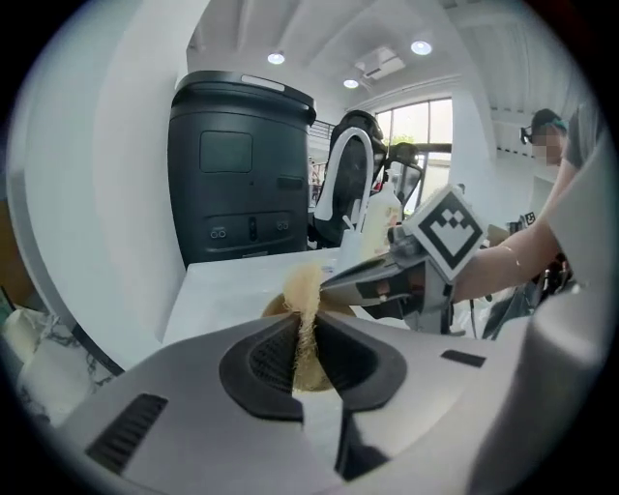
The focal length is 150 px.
Less than 9000 mm from the camera: is that where the spot at x=396, y=119 is? True or false? True.
So how far away from us is the spot at x=312, y=306 in this picture? Tell me briefly. Its depth is about 104 mm.
If you measured from the camera, would the spot at x=409, y=311 or the spot at x=270, y=146 be closer? Tell me briefly. The spot at x=409, y=311 is nearer.
I'm wondering how far the spot at x=427, y=303 is from the spot at x=270, y=146. Tell me briefly. About 539 mm.
